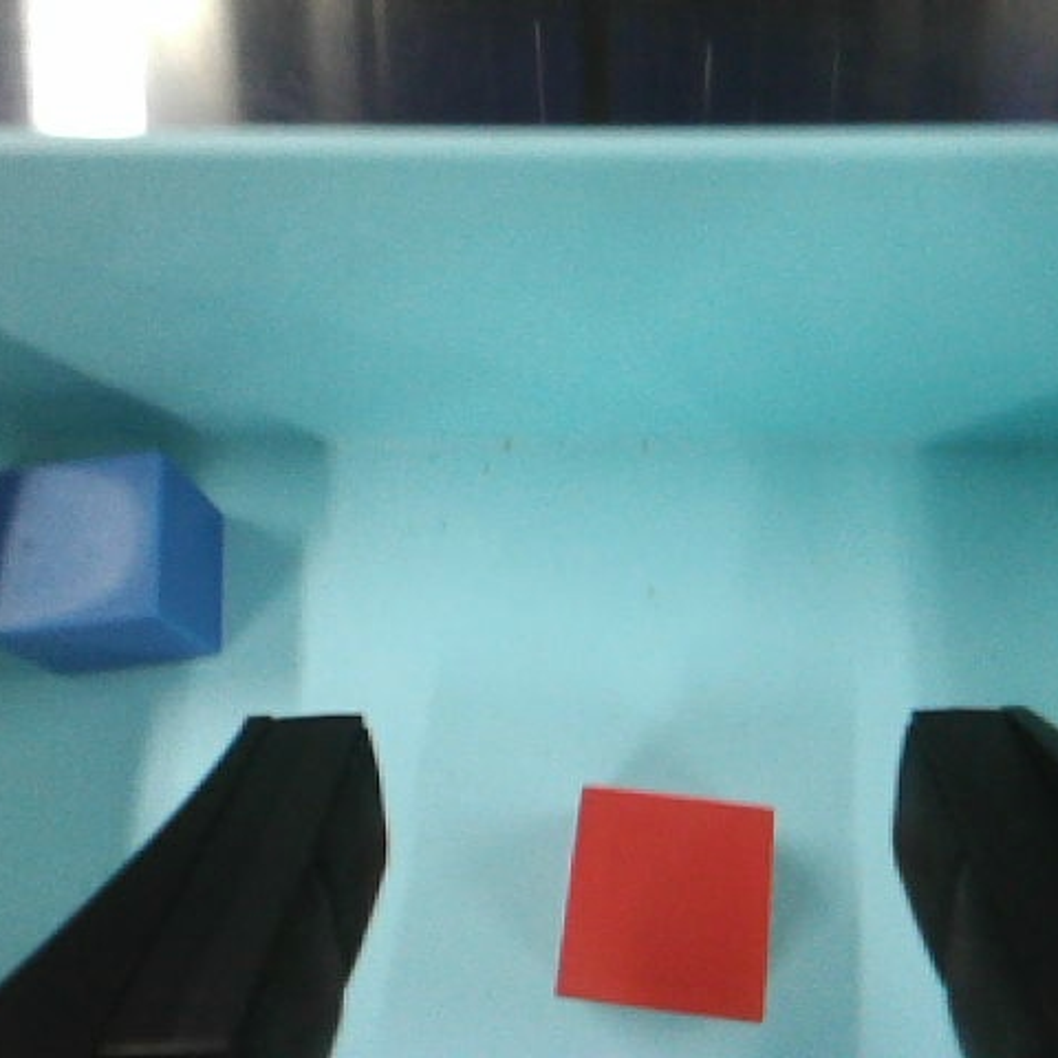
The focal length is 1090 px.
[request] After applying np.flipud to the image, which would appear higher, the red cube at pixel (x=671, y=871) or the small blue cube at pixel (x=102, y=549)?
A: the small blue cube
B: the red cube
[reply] B: the red cube
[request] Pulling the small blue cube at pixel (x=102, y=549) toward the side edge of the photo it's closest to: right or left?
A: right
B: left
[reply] B: left
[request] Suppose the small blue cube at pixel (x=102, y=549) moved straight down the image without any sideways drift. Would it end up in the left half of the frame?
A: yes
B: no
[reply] A: yes
